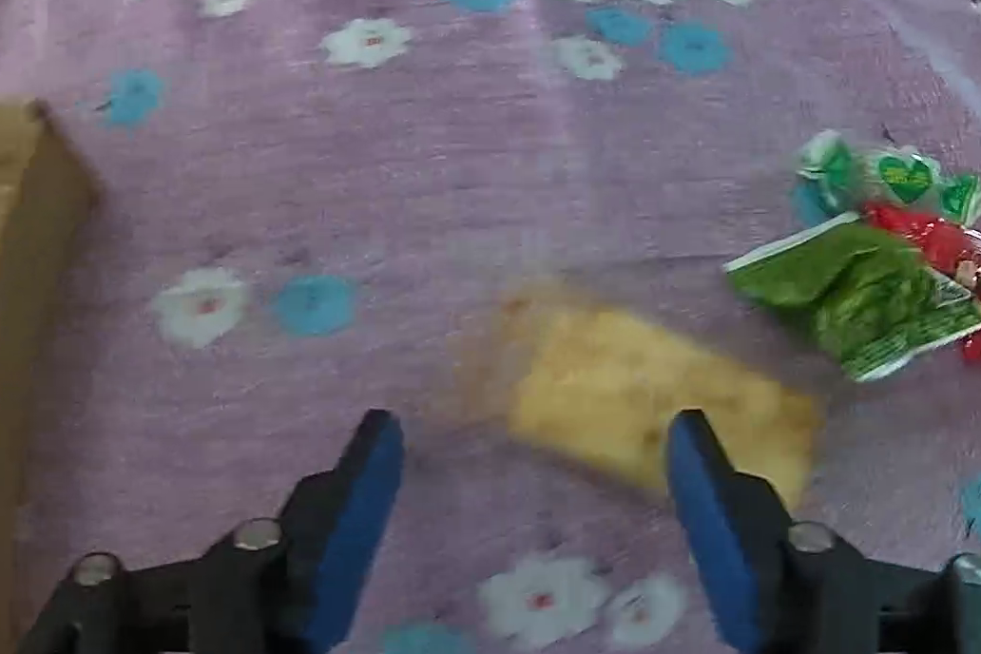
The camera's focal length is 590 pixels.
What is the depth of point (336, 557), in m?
0.08
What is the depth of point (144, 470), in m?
0.12
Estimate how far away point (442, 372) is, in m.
0.13
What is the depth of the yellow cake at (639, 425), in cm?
14.0
